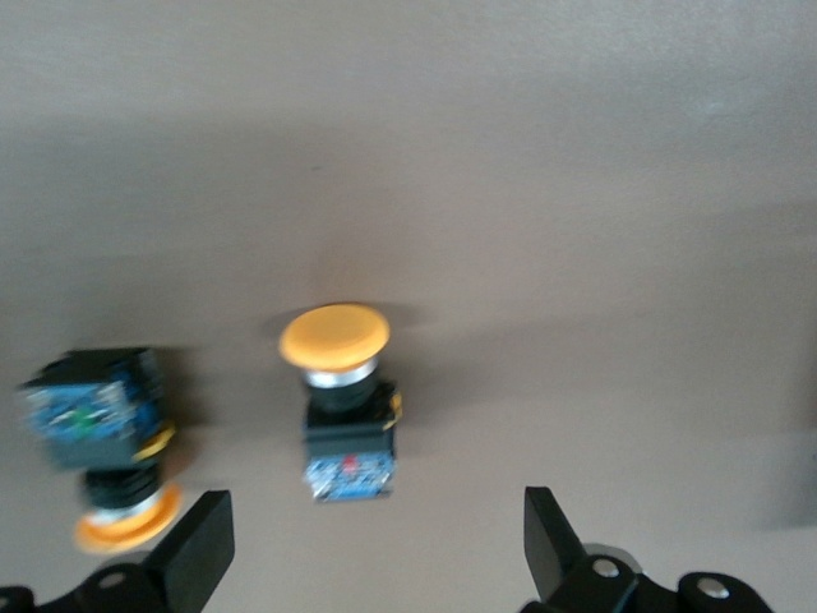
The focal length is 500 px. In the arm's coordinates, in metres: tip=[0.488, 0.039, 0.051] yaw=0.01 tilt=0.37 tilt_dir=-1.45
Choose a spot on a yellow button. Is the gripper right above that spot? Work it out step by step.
Yellow button: at (338, 396)
Spot straight below the gripper: (382, 436)
Gap right in the picture ≈ -0.016 m
Gap up in the picture ≈ 0.018 m
Picture right, in the arm's axes = (cos(yaw), sin(yaw)) = (cos(0.01), sin(0.01)) = (1.000, 0.010)
Picture up, in the arm's axes = (-sin(yaw), cos(yaw)) = (-0.010, 1.000)
Move = gap right * picture right + gap up * picture up = -0.016 * (1.000, 0.010) + 0.018 * (-0.010, 1.000) = (-0.016, 0.018) m
New position = tip + move = (0.488, 0.039) + (-0.016, 0.018) = (0.472, 0.057) m
Length of the move = sqrt((-0.016)^2 + 0.018^2) = 0.024 m
Lined up (within 0.02 m)? 0.024 >= 0.02, so no
